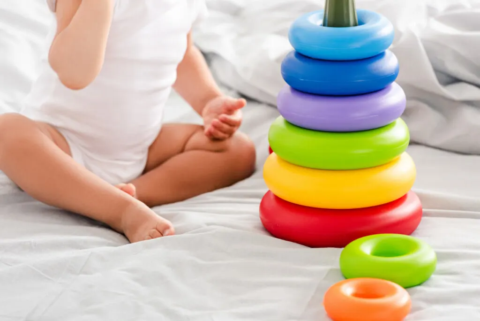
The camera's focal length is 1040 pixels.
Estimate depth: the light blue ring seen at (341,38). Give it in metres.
Around 1.227 metres.
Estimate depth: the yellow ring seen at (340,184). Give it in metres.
Around 1.252 metres.
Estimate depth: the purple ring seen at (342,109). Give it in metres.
Around 1.240 metres.
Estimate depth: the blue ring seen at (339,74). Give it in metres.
Around 1.237 metres.
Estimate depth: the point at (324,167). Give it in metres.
Around 1.260 metres.
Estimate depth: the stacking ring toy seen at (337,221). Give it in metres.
Around 1.259 metres.
